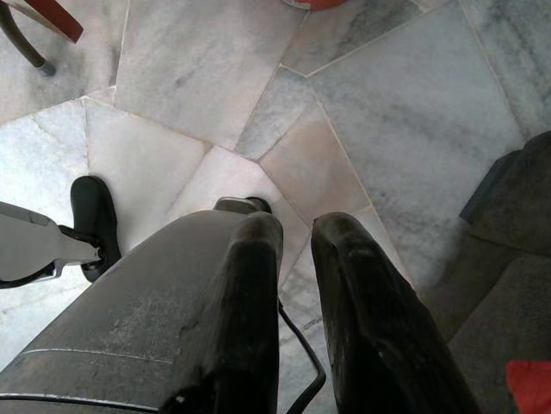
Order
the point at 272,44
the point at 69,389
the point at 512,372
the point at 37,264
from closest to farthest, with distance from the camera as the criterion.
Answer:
the point at 69,389 → the point at 512,372 → the point at 37,264 → the point at 272,44

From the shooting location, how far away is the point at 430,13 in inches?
23.56

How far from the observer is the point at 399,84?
1.999ft

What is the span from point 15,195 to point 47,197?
62 millimetres

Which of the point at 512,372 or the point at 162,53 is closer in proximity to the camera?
the point at 512,372

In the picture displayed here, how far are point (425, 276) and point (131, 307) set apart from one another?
2.050 feet

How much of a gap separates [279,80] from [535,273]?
46.6 centimetres

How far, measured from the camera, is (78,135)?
24.51 inches

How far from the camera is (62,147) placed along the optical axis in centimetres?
62.6

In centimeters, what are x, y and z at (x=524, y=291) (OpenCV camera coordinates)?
(25.4, 8.8, 35.1)

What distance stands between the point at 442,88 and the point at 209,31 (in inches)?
16.71

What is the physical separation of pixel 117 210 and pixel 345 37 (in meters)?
0.514

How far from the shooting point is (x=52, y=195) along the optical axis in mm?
636

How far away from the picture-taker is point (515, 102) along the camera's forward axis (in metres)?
0.614

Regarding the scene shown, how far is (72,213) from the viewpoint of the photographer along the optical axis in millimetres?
638

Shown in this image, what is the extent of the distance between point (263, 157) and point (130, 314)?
0.521 m

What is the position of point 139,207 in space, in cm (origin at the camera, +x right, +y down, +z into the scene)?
(-25.1, 0.3, 63.5)

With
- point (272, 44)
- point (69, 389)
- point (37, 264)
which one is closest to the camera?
point (69, 389)

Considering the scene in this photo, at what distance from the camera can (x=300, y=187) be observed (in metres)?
0.630

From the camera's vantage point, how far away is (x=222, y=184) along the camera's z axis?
63.0cm

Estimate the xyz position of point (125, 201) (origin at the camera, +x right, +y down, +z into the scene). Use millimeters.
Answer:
(-276, -8, 634)

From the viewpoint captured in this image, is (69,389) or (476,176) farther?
(476,176)

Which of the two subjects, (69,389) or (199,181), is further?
(199,181)
